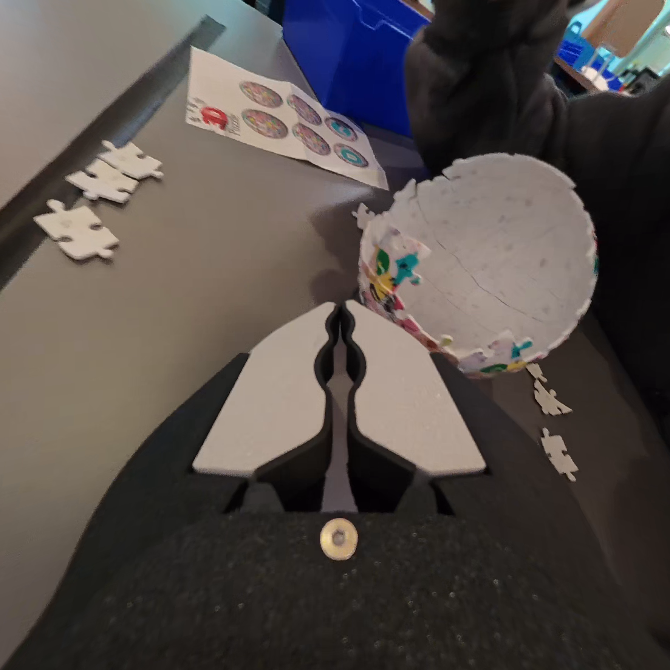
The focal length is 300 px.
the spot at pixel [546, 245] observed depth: 0.158 metres.
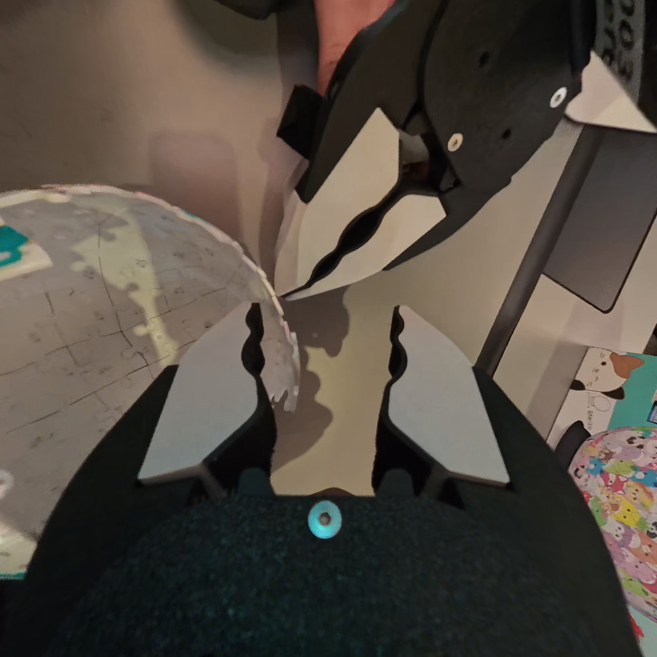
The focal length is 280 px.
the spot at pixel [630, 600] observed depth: 0.182 metres.
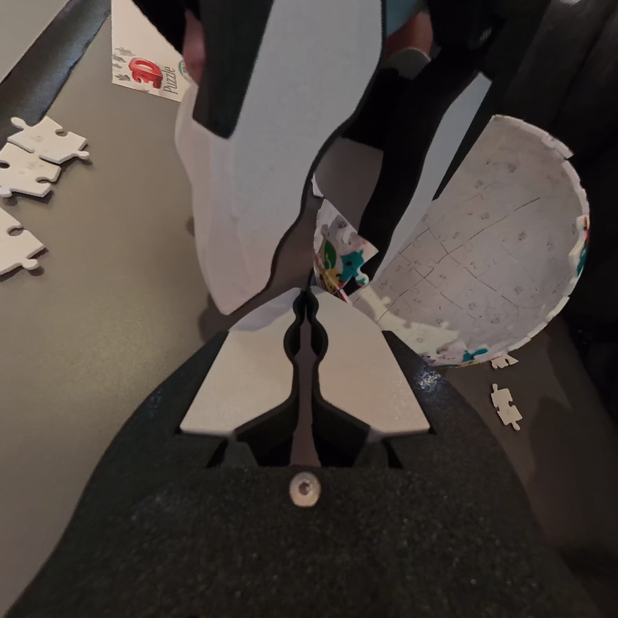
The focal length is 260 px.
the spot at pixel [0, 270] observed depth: 0.118 metres.
